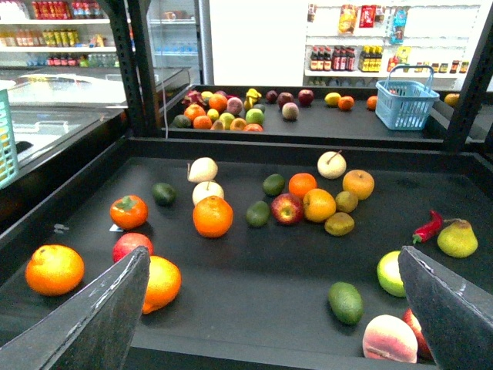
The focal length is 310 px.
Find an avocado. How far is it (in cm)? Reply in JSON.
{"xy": [345, 301], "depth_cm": 52.0}
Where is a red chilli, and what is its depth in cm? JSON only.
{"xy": [427, 227], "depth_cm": 72.0}
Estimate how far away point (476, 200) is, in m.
0.847
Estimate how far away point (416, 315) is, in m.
0.092
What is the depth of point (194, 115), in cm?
141.3
